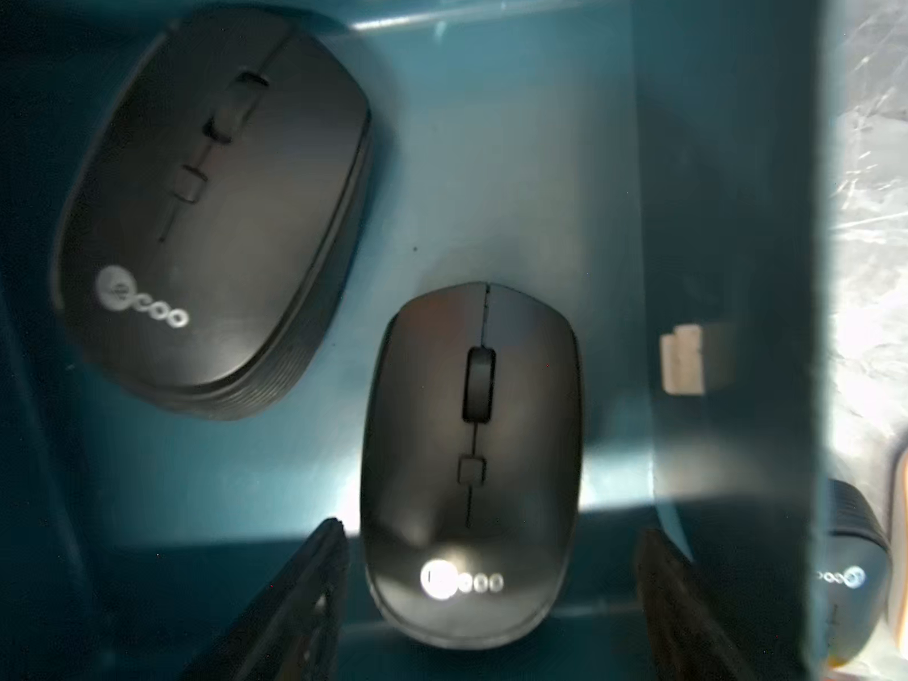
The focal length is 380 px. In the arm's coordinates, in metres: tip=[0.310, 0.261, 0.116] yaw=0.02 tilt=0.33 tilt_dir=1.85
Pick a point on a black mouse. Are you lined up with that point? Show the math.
Black mouse: pixel (472, 465)
Spot straight below the gripper: (509, 550)
Error right in the image ≈ -0.009 m
Error up in the image ≈ 0.022 m
Image right, in the arm's axes = (cos(yaw), sin(yaw)) = (cos(0.02), sin(0.02)) = (1.000, 0.020)
Image up, in the arm's axes = (-sin(yaw), cos(yaw)) = (-0.020, 1.000)
Move = error right × image right + error up × image up = -0.009 × (1.000, 0.020) + 0.022 × (-0.020, 1.000) = (-0.009, 0.022) m
Target = tip + move = (0.310, 0.261) + (-0.009, 0.022) = (0.301, 0.283) m
Distance to move = √((-0.009)² + 0.022²) = 0.024 m
Lined up (within 0.02 m)? 0.024 ≥ 0.02, so no
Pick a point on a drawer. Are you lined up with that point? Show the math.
Drawer: pixel (505, 177)
Spot straight below the gripper: (509, 550)
Error right in the image ≈ -0.004 m
Error up in the image ≈ 0.089 m
Image right, in the arm's axes = (cos(yaw), sin(yaw)) = (cos(0.02), sin(0.02)) = (1.000, 0.020)
Image up, in the arm's axes = (-sin(yaw), cos(yaw)) = (-0.020, 1.000)
Move = error right × image right + error up × image up = -0.004 × (1.000, 0.020) + 0.089 × (-0.020, 1.000) = (-0.006, 0.089) m
Target = tip + move = (0.310, 0.261) + (-0.006, 0.089) = (0.304, 0.350) m
Distance to move = √((-0.006)² + 0.089²) = 0.089 m
Lined up (within 0.02 m)? 0.089 ≥ 0.02, so no
